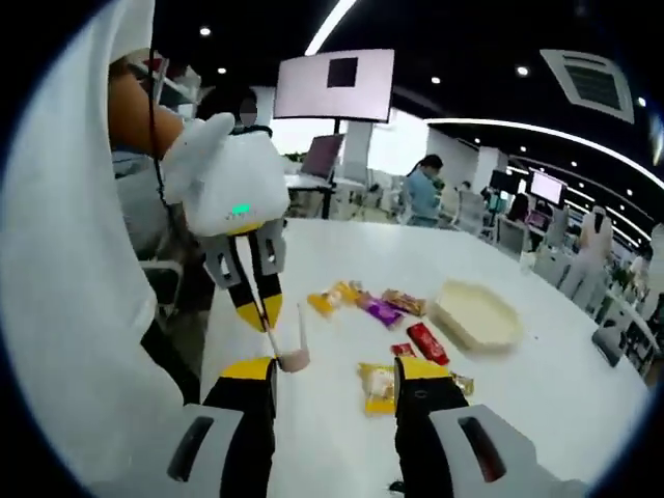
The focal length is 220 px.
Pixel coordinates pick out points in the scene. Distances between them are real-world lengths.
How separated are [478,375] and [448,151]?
6160 mm

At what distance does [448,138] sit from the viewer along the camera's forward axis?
185.74 inches

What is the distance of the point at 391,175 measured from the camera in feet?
15.596

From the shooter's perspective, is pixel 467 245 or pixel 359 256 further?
pixel 467 245

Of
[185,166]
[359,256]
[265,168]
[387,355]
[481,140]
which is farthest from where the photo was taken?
[481,140]

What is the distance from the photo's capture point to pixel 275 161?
0.129 meters

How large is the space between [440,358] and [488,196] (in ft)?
13.509

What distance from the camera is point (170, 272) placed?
0.646 m

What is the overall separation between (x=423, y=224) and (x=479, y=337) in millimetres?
1858

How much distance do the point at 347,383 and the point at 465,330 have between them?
0.661ft

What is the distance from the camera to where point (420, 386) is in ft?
0.251

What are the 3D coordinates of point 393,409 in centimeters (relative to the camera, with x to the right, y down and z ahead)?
(6.1, 16.1, 18.6)

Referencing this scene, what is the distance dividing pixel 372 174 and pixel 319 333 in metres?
4.915

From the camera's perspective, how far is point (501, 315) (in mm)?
363

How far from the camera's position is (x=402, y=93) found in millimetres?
3498

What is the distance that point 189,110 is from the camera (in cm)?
201.7

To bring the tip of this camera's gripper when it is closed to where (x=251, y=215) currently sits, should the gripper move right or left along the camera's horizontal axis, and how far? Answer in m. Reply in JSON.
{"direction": "left", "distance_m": 0.059}

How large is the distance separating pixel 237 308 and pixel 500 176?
4.210m

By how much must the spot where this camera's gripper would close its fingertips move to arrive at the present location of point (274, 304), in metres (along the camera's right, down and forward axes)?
(-0.073, -0.008, 0.082)

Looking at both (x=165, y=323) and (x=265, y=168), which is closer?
(x=265, y=168)

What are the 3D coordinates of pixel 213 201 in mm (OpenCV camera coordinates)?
(-67, -30, 104)

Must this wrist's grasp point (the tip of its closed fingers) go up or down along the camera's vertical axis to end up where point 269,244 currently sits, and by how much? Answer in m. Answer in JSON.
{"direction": "up", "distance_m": 0.067}

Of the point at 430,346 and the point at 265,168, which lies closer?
the point at 265,168

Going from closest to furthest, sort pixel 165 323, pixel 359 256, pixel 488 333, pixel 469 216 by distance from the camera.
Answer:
pixel 488 333 < pixel 359 256 < pixel 165 323 < pixel 469 216

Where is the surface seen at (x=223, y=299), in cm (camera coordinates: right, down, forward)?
(-18.2, 6.9, 31.8)

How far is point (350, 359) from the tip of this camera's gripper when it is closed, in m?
0.151

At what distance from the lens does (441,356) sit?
0.261m
